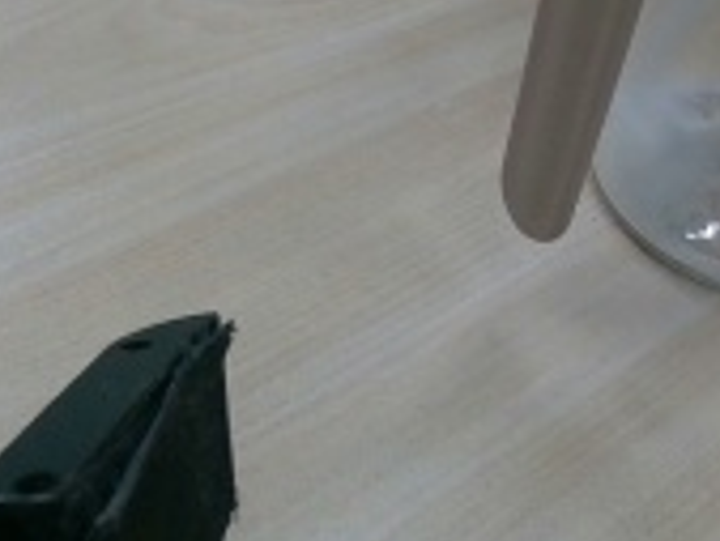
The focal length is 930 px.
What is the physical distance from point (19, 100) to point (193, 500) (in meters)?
0.157

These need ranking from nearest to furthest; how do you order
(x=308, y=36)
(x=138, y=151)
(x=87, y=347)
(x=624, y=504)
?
(x=624, y=504) < (x=87, y=347) < (x=138, y=151) < (x=308, y=36)

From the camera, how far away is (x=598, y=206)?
197mm

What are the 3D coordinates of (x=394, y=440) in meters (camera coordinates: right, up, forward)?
(0.006, -0.029, 0.159)

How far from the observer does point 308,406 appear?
164 millimetres

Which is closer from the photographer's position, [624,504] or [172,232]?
[624,504]

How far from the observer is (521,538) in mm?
146

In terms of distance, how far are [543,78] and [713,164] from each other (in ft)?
0.143

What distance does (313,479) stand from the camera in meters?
0.154

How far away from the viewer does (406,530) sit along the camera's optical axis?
0.485 feet

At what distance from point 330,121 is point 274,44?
3.2 centimetres

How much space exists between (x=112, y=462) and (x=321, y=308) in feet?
0.352

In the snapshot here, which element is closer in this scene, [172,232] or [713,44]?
[713,44]

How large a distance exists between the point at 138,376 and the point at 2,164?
13.7 centimetres

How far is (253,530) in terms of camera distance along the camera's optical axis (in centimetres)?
14.8

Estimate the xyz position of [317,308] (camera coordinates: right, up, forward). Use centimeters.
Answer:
(-0.8, -0.7, 17.9)

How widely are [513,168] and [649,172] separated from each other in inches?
1.44

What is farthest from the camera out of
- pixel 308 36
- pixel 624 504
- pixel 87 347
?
pixel 308 36

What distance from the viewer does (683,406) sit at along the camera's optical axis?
16.4 cm

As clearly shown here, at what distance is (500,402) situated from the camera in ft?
0.539

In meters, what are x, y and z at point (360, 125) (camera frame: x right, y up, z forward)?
(0.001, 0.033, 0.215)

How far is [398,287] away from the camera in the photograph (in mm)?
182

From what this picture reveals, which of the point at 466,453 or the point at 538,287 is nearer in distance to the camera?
the point at 466,453
